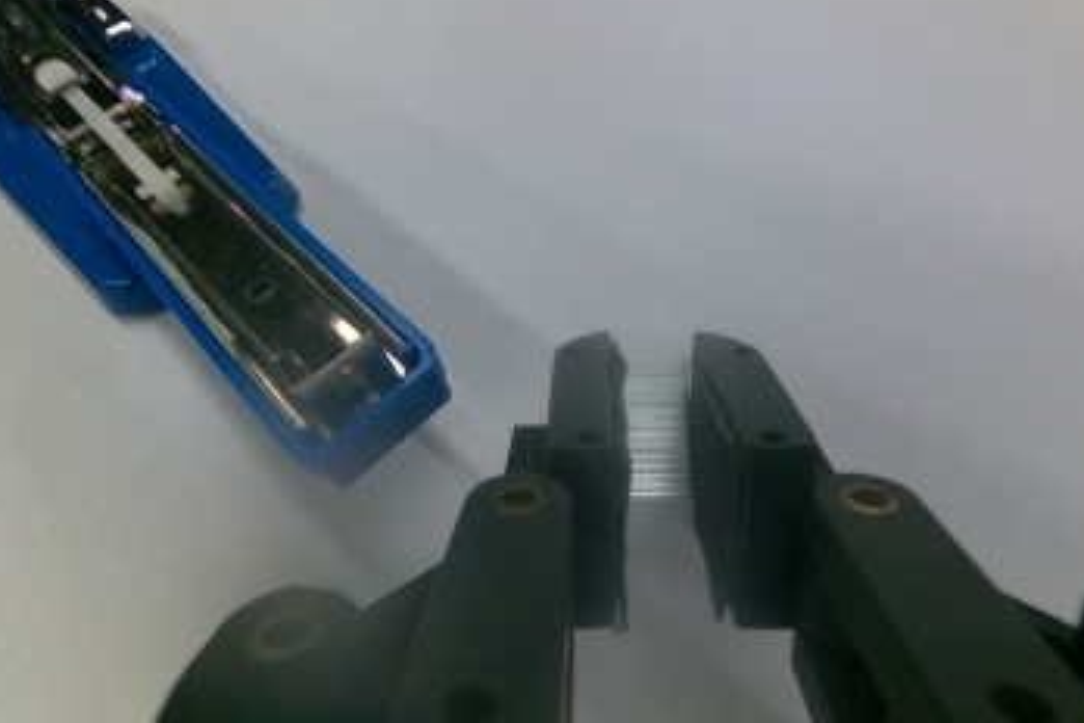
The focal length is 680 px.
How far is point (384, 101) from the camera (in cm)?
18.7
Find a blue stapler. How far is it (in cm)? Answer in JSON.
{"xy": [79, 116], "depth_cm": 14.3}
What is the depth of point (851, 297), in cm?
14.3
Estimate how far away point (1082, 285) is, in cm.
14.0
